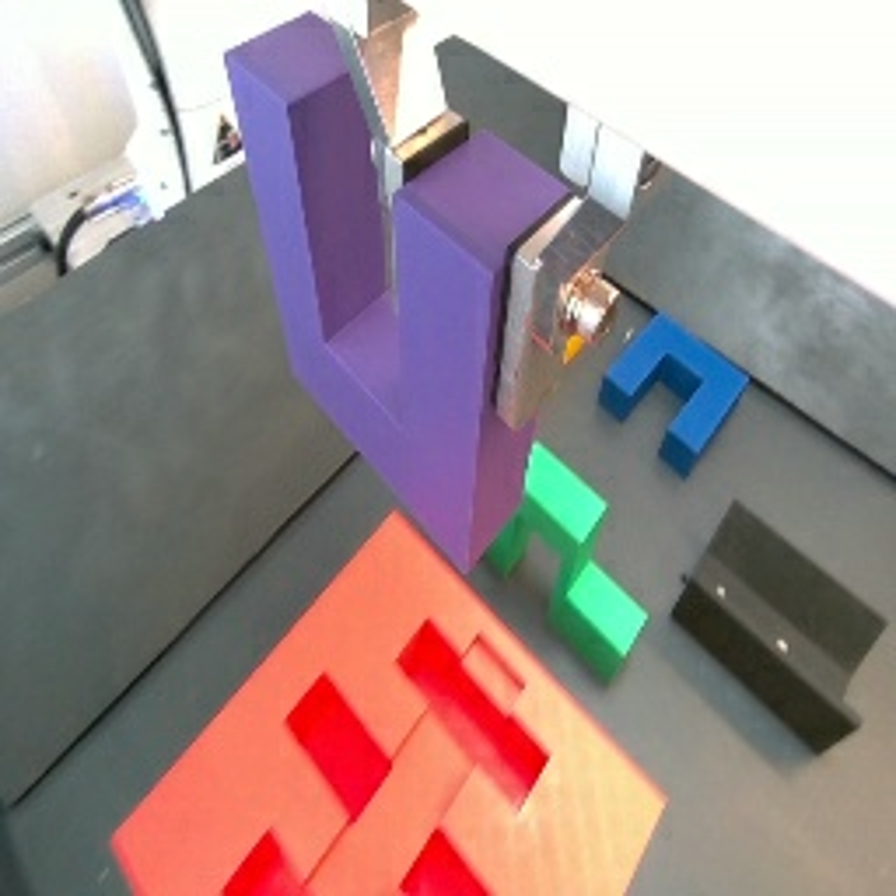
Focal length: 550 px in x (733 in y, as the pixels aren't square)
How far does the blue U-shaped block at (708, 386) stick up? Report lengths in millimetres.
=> 30 mm
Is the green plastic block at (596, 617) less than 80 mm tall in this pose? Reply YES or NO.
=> YES
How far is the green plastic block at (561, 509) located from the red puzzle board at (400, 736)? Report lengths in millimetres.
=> 150 mm
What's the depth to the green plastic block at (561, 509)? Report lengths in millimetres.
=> 363 mm
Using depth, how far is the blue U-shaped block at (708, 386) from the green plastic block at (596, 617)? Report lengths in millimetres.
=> 232 mm
